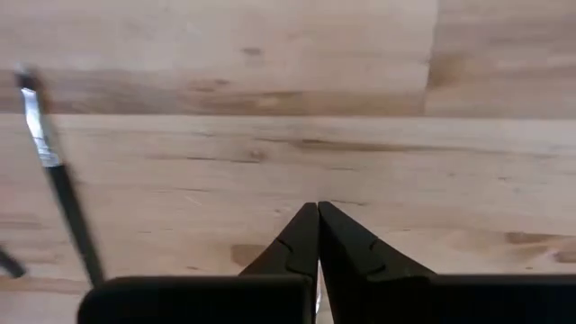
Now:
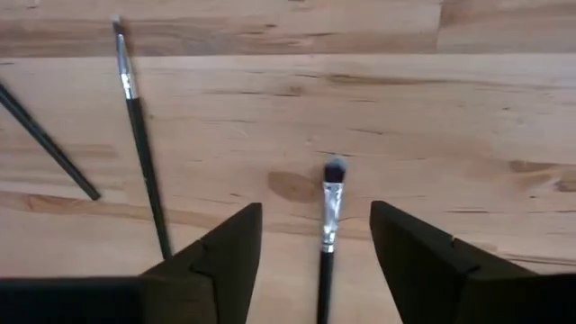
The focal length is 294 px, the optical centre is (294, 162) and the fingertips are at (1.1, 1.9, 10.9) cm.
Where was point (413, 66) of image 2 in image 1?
[398, 130]
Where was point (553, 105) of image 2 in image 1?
[553, 175]
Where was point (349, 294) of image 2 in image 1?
out of view
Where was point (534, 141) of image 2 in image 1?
[532, 212]
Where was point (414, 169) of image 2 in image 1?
[400, 240]
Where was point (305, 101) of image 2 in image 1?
[270, 168]
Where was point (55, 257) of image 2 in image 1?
out of view
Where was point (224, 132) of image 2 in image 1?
[173, 202]
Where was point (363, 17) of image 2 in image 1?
[336, 75]
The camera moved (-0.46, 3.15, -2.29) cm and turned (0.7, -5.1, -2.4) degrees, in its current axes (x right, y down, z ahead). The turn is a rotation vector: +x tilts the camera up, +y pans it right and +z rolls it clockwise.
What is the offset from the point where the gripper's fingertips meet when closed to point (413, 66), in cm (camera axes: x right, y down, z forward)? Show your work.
In image 1: (398, 130)
Lens distortion: small
Corrected for the turn = (398, 130) rotated by (-0.7, 5.1, 2.4) degrees = (430, 138)
Disparity in y = 138 - 66 = 72 px
Pixels from centre = 138 - 162 = -24 px
Depth = (focal length * move down - pixels from centre * move ahead) / disparity = (294 * 3.15 - (-24) * (-2.29)) / 72 = (926.1 - 54.96) / 72 = 871.14 / 72 = 12.1 cm
Right of the camera = (x - centre x) * depth / focal length = (413 - 294) * 12.1 / 294 = 4.9 cm
Down from the camera = (y - centre y) * depth / focal length = (66 - 162) * 12.1 / 294 = -4.0 cm
From the fingertips = (right, down, depth) - fingertips = (4.9, -4.0, 12.1) - (1.1, 1.9, 10.9) = (3.8, -5.9, 1.2) cm
Would the fingertips close on that exact spot? no
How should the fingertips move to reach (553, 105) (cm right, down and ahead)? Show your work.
In image 1: (553, 175)
Lens distortion: small
Corrected for the turn = (553, 175) rotated by (-0.7, 5.1, 2.4) degrees = (603, 192)
Disparity in y = 192 - 105 = 87 px
Pixels from centre = 192 - 162 = 30 px
Depth = (focal length * move down - pixels from centre * move ahead) / disparity = (294 * 3.15 - 30 * (-2.29)) / 87 = (926.1 - (-68.7)) / 87 = 994.8 / 87 = 11.4 cm
Right of the camera ~ 10.2 cm
Down from the camera ~ -2.2 cm
From the fingertips = (right, down, depth) - fingertips = (10.2, -2.2, 11.4) - (1.1, 1.9, 10.9) = (9.1, -4.1, 0.5) cm
Would the fingertips close on that exact spot? no
